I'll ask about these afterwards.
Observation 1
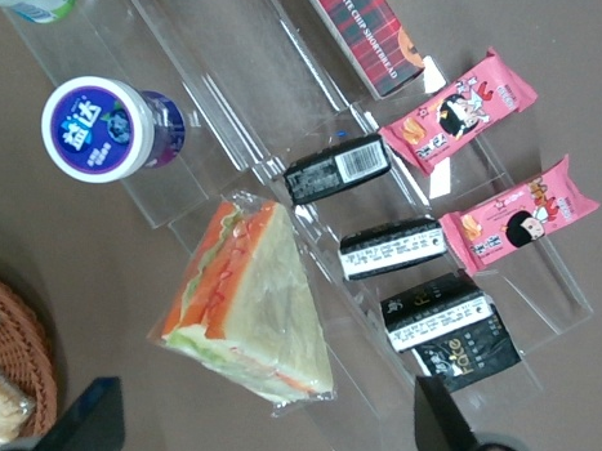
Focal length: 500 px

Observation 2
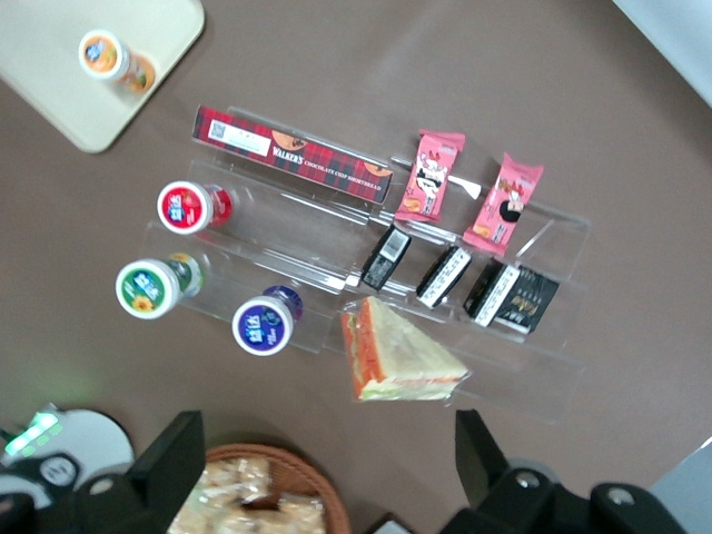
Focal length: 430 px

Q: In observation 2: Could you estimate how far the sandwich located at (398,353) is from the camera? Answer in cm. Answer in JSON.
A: {"result_cm": 41.2}
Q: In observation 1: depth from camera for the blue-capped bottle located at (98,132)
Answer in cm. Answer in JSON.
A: {"result_cm": 25.3}
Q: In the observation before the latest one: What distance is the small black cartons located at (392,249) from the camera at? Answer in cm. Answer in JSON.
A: {"result_cm": 34.7}
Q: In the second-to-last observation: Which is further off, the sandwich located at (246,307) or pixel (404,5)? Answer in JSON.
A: {"result": "pixel (404,5)"}
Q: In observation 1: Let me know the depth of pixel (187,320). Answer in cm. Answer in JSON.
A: {"result_cm": 25.4}
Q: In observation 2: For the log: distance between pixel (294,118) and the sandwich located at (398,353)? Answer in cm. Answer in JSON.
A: {"result_cm": 36.8}
